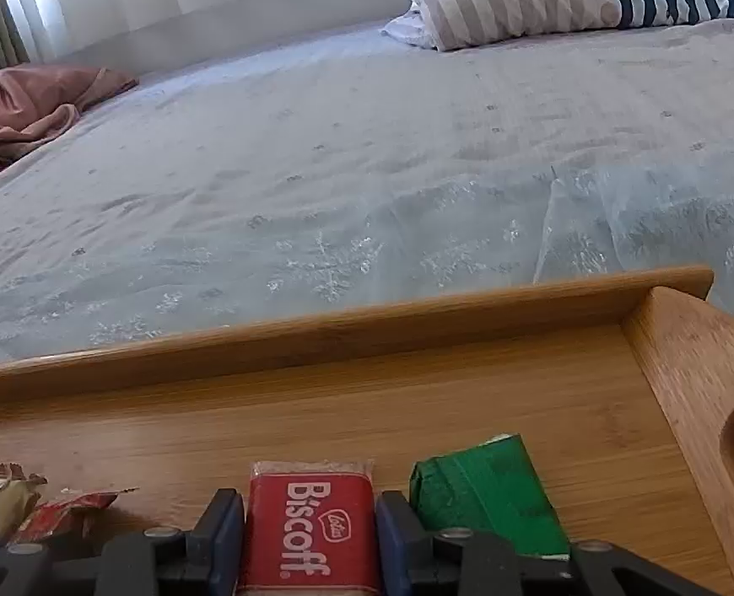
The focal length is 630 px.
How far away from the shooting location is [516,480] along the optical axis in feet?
0.447

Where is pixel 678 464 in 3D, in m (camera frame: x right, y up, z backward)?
(0.096, -0.048, -0.170)

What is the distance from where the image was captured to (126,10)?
4.608 ft

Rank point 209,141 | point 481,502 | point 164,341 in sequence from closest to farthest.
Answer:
1. point 481,502
2. point 164,341
3. point 209,141

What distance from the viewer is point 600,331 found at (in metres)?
0.231

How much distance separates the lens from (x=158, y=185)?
554 millimetres

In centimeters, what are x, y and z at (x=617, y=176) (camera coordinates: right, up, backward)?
(13.3, 6.6, -31.1)

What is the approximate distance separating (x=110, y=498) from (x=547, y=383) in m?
0.152

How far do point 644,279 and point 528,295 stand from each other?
48mm

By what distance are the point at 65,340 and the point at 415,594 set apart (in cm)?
28.5

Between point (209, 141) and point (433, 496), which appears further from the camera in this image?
point (209, 141)

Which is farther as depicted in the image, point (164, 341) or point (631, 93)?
point (631, 93)

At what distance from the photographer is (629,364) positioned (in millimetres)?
213

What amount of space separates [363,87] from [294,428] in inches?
24.72

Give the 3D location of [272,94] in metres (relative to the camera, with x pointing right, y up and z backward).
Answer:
(-0.125, 0.281, -0.828)

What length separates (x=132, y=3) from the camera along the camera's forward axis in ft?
4.572

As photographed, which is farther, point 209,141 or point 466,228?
point 209,141

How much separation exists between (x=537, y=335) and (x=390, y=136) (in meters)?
0.346

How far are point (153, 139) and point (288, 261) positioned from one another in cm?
51.1

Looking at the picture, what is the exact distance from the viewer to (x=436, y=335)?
0.780 feet

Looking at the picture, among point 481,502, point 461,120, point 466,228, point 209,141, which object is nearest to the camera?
point 481,502

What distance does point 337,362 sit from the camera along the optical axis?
9.55 inches

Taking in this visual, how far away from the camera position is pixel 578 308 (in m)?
0.232
